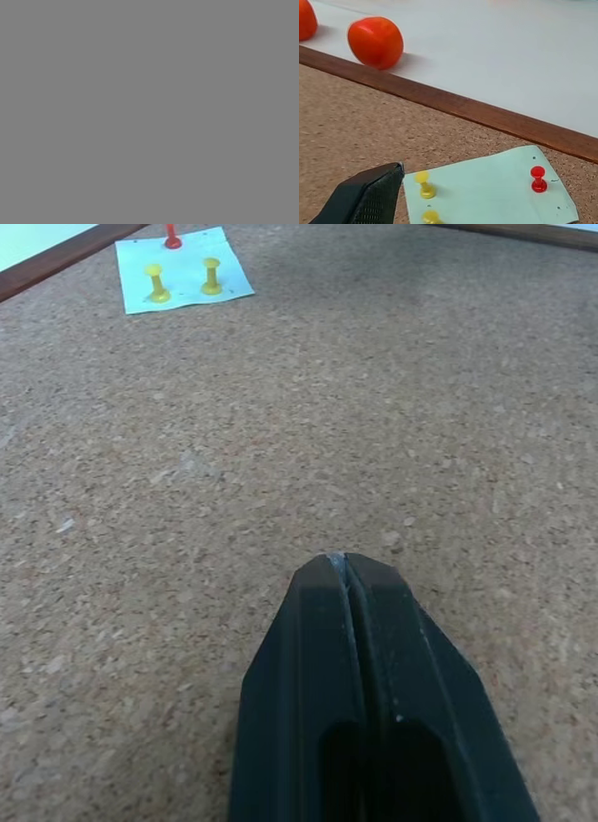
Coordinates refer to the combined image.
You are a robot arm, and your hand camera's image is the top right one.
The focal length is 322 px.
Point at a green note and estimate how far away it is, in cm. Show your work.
Position in the image: (490, 204)
Endpoints: (409, 221), (563, 184)
Span in the image = √((563 − 409)² + (221 − 184)²) = 158 px
True span ≈ 7.5 cm
Depth = focal length × true span ÷ span in the image = 322 × 7.5 ÷ 158 = 15.3 cm
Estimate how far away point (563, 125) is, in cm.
20.7
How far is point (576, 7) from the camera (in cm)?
36.1
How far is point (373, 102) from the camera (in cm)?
20.5
